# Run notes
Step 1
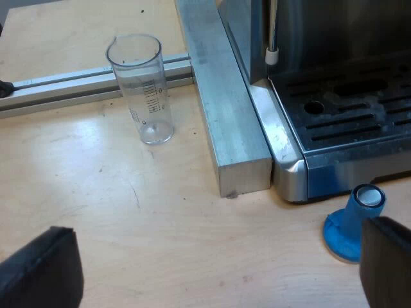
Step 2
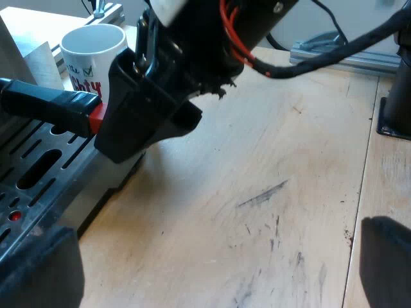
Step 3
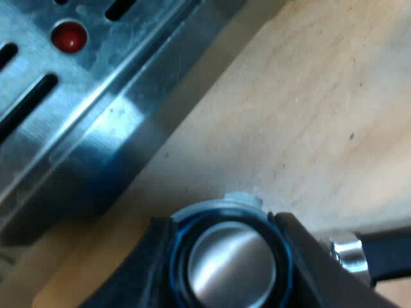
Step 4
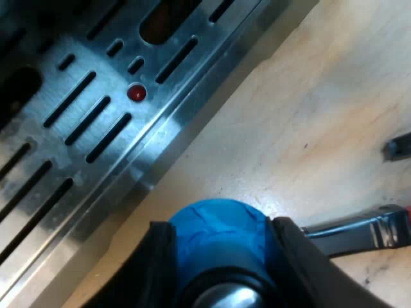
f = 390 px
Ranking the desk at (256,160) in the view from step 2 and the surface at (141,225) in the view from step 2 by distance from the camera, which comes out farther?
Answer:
The desk at (256,160) in the view from step 2
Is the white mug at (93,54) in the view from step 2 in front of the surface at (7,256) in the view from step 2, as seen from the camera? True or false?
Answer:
False
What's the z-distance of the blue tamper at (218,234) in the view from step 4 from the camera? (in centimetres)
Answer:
11.8 cm
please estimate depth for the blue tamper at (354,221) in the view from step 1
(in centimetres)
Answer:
31.6 cm
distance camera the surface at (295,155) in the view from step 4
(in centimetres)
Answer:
29.0 cm
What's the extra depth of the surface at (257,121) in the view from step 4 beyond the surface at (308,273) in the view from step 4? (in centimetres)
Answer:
20.6 cm
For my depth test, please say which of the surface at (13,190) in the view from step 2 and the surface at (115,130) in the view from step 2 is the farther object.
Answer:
The surface at (13,190) in the view from step 2
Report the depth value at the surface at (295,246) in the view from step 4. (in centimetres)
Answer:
9.6 cm
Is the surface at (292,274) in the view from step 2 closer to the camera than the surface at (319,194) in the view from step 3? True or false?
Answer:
False
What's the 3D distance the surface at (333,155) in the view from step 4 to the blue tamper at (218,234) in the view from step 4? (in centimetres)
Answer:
19.7 cm
